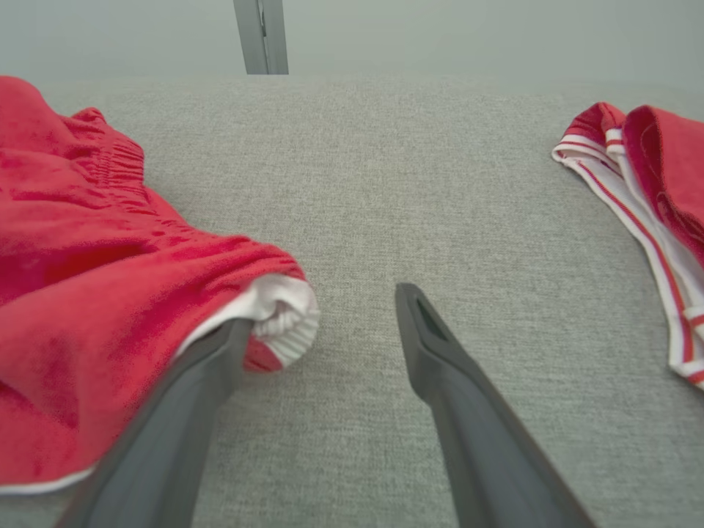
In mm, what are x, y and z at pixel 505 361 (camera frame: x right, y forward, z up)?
(57, 142, -36)

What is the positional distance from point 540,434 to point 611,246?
0.105 meters

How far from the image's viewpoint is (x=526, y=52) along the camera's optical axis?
59.1cm

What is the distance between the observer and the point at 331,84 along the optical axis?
30.9 centimetres

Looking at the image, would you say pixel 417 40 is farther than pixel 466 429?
Yes

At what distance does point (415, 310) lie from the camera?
97 mm

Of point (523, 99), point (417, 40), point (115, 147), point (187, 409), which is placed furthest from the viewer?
point (417, 40)

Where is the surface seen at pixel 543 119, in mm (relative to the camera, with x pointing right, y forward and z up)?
(135, 269, 102)

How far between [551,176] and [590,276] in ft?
0.243

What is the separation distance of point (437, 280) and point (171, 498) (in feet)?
0.428

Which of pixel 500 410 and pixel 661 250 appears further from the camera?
pixel 661 250

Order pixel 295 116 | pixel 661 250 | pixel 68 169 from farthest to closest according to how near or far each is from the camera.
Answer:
1. pixel 295 116
2. pixel 661 250
3. pixel 68 169

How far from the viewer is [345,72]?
23.95 inches

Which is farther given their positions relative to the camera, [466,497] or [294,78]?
[294,78]

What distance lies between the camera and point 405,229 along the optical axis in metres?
0.182

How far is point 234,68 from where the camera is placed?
0.607 metres

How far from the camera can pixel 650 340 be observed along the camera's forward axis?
0.152 metres

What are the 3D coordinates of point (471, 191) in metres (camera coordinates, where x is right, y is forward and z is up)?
(0.064, 0.204, 0.039)

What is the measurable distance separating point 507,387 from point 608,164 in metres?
0.163

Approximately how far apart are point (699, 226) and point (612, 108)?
88 millimetres

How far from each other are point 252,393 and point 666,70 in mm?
801

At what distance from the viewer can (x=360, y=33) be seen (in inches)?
22.53

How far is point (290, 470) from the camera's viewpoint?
0.375 feet
